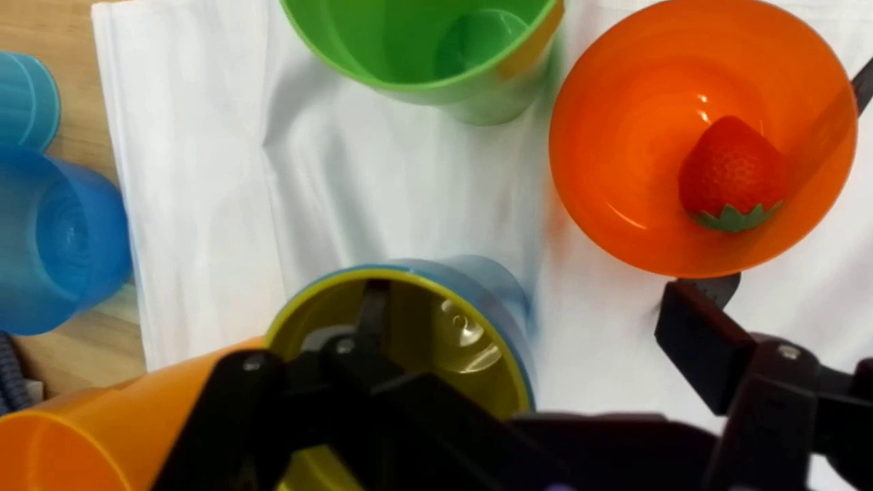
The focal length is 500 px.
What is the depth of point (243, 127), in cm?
31.3
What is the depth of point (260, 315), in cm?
32.2
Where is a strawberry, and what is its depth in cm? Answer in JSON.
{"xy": [732, 171], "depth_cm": 21.4}
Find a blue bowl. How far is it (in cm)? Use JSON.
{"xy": [65, 246], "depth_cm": 35.7}
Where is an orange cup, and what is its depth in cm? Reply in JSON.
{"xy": [71, 445], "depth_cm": 22.0}
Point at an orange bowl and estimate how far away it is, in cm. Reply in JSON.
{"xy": [698, 60], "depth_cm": 24.0}
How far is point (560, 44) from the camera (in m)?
0.265
